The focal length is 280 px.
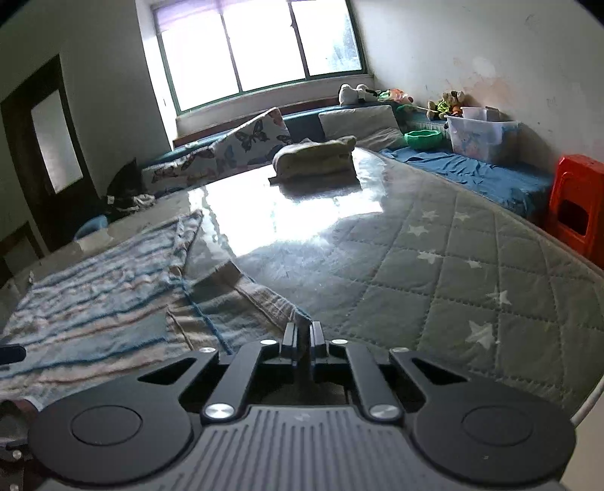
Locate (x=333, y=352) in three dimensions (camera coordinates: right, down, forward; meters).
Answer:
(0.013, 0.035, 0.105)

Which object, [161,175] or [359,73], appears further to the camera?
[359,73]

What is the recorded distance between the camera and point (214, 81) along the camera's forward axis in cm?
231.5

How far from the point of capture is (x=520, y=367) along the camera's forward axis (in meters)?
0.117

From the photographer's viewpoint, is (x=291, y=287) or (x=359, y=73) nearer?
(x=291, y=287)

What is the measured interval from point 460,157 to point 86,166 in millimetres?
2792

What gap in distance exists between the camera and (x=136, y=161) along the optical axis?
1755 mm

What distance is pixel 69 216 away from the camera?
2.030 metres

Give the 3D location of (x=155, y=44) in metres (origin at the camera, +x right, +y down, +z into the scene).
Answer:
(-1.417, -2.122, 1.830)

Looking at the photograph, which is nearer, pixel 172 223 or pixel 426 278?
pixel 426 278

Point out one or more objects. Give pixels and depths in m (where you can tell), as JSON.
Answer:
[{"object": "quilted star-print mattress", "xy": [472, 272], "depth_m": 0.195}, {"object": "window", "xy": [261, 49]}]

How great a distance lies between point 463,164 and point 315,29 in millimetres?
2253

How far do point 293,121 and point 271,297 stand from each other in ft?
6.572

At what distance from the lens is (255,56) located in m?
2.264

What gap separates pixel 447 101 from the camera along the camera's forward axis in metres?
1.496

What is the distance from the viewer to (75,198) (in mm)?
1973

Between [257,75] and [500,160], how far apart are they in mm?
2363

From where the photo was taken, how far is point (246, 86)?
241.3 centimetres
